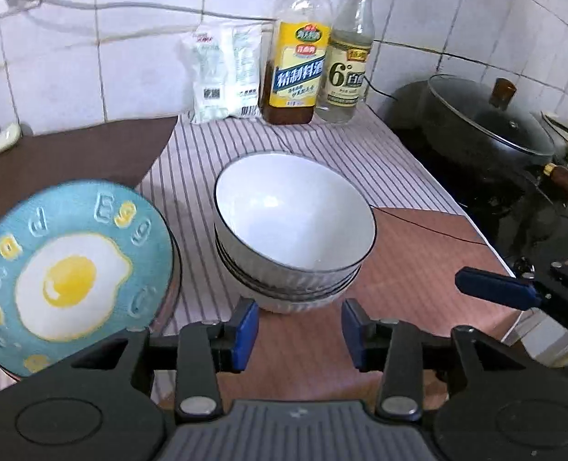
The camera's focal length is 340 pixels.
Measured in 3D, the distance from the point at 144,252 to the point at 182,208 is 8.5 centimetres.
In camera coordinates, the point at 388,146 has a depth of 51.1 centimetres.
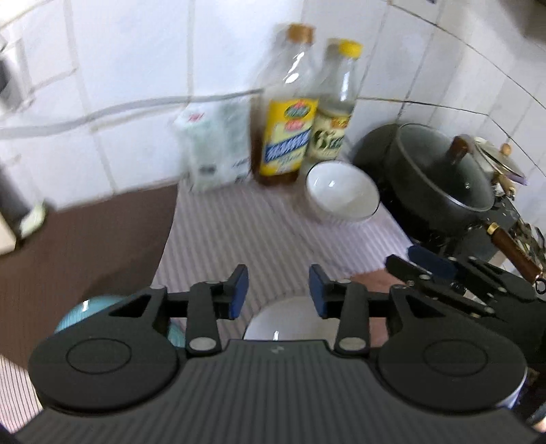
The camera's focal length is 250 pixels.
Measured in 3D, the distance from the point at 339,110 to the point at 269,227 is 20.8 centimetres.
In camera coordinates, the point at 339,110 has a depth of 36.7 centimetres.
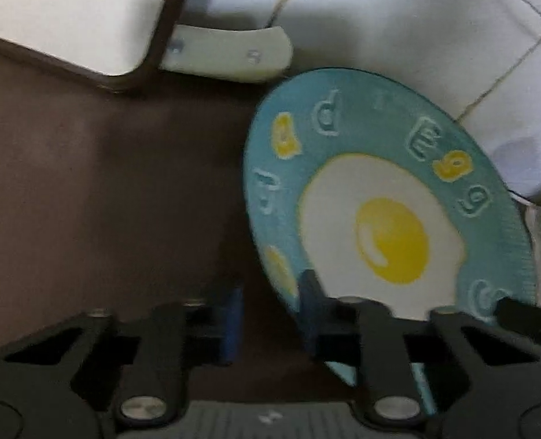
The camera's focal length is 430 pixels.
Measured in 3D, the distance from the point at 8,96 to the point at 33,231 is 7.0 centimetres.
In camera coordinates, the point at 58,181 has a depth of 16.6 centimetres.
